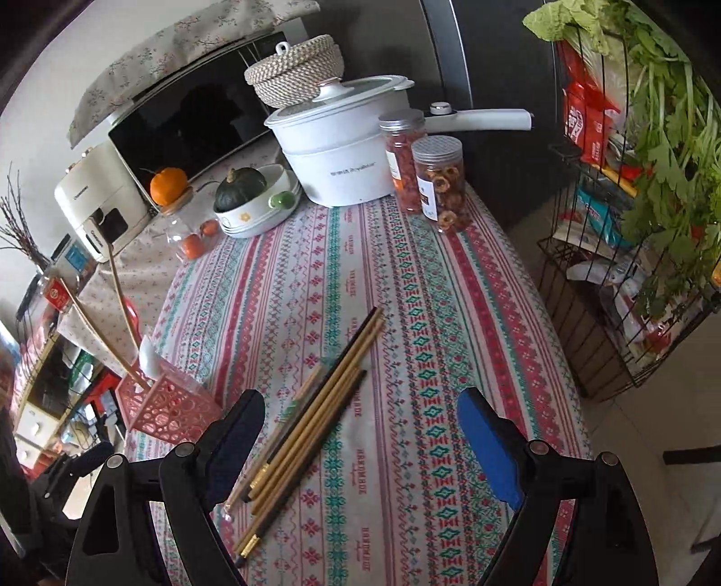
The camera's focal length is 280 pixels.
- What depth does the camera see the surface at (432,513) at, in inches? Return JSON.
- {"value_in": 6.7}
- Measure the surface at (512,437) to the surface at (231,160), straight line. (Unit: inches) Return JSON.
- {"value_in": 28.6}
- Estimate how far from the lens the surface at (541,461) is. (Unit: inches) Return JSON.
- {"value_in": 2.4}
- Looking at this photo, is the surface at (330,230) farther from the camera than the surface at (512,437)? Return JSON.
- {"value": true}
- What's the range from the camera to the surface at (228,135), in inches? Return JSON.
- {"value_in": 18.7}
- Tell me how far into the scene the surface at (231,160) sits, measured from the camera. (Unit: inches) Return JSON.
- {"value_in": 21.3}
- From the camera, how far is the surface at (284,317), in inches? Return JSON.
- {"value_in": 13.1}
